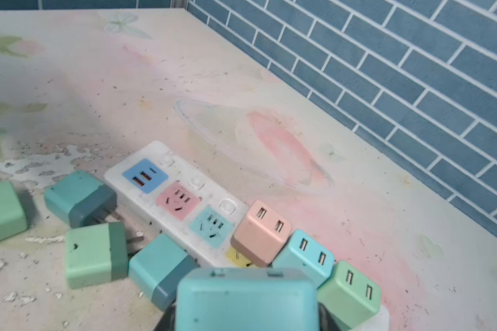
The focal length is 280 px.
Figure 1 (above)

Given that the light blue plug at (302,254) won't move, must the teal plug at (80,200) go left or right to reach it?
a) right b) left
a)
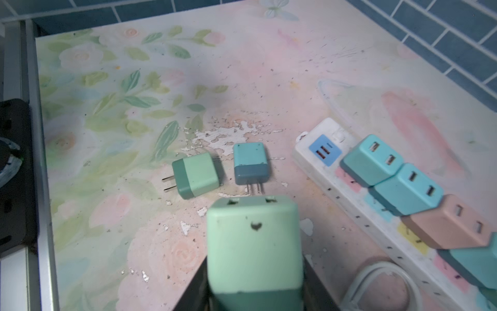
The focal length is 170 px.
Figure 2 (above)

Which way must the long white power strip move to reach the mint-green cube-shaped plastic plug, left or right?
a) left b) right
a)
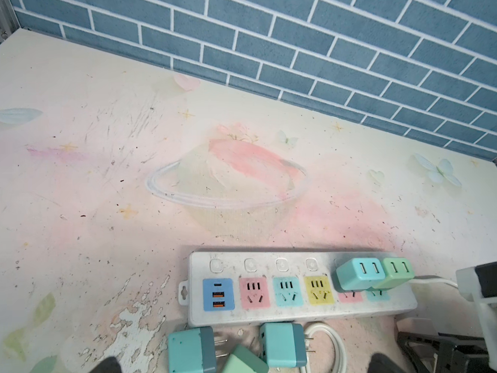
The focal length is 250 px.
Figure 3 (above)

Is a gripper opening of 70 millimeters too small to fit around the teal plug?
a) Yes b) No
b)
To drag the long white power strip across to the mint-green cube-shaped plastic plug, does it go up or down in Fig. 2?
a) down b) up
b)
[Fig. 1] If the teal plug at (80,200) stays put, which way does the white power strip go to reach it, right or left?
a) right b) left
b)
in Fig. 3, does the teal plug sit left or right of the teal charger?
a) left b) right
b)
